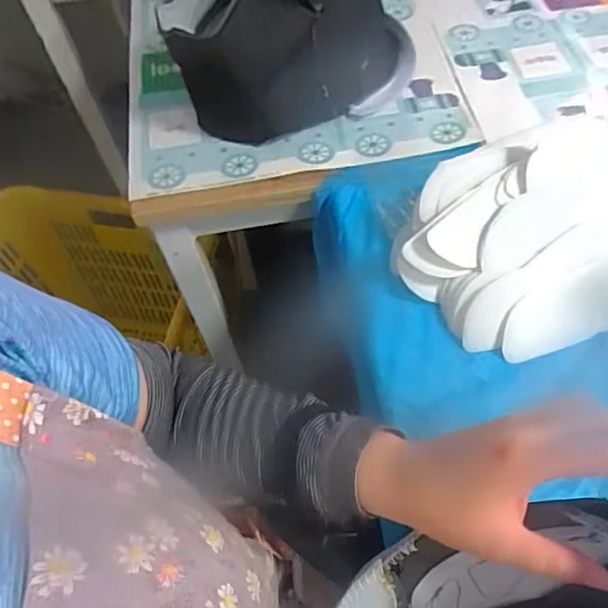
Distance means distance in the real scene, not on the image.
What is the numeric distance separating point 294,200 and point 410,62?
256 mm

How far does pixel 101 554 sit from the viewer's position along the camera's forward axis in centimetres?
23.7

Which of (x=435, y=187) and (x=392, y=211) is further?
(x=392, y=211)

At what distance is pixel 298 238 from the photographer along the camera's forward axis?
152.1cm

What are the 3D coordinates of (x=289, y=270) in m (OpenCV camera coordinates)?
(-0.029, -0.071, 1.585)

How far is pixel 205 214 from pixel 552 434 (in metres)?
0.467

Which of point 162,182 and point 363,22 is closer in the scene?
point 162,182

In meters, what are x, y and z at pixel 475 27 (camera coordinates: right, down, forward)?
(0.241, -0.362, 0.826)

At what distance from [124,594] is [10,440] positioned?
8.3cm

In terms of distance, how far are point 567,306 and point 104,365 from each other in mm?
385

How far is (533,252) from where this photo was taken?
0.485 metres

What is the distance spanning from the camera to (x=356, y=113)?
697mm

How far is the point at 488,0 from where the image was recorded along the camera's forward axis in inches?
33.95

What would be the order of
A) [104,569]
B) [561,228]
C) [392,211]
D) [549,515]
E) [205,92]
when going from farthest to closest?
1. [205,92]
2. [392,211]
3. [561,228]
4. [549,515]
5. [104,569]

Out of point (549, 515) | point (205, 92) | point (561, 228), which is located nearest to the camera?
point (549, 515)

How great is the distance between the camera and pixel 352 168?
25.65 inches

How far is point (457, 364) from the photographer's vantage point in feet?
1.554

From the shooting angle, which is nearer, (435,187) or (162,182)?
(435,187)

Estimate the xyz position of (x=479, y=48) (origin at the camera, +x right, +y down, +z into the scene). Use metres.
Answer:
(0.238, -0.323, 0.791)

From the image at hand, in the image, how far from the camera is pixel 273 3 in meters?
0.631

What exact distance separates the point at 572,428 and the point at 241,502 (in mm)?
238

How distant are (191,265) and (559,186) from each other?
42.4cm

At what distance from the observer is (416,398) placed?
45.9 centimetres
